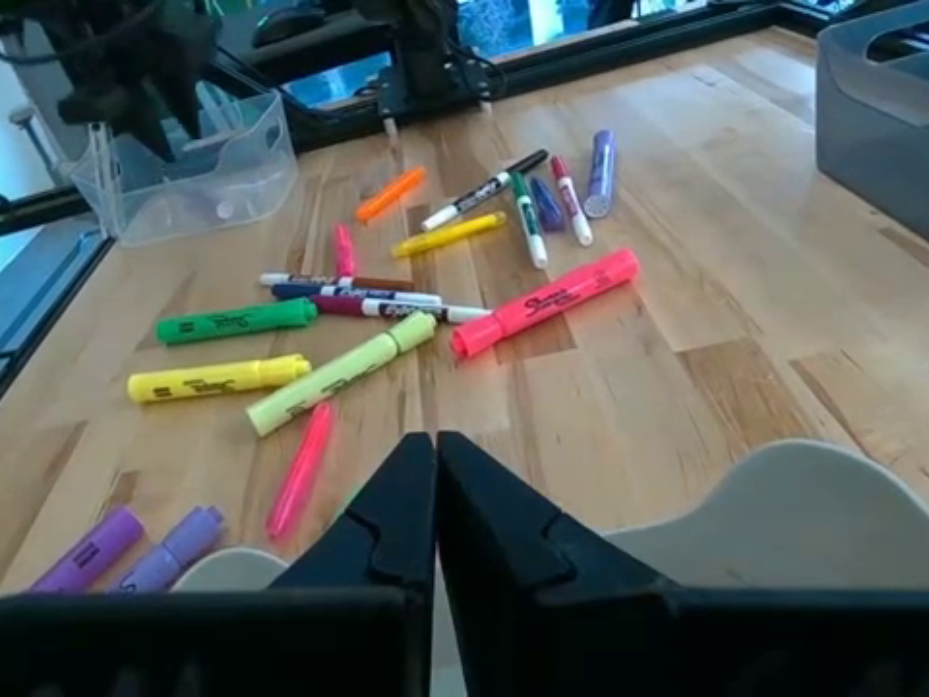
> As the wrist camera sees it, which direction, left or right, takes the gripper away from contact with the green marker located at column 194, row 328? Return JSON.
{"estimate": "right"}
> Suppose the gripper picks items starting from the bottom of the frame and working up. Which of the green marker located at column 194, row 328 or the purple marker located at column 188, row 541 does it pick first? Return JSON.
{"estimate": "the purple marker"}
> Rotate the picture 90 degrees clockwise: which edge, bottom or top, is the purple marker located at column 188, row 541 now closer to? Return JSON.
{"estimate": "top"}
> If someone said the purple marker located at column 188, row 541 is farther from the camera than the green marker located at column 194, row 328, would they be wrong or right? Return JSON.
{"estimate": "wrong"}
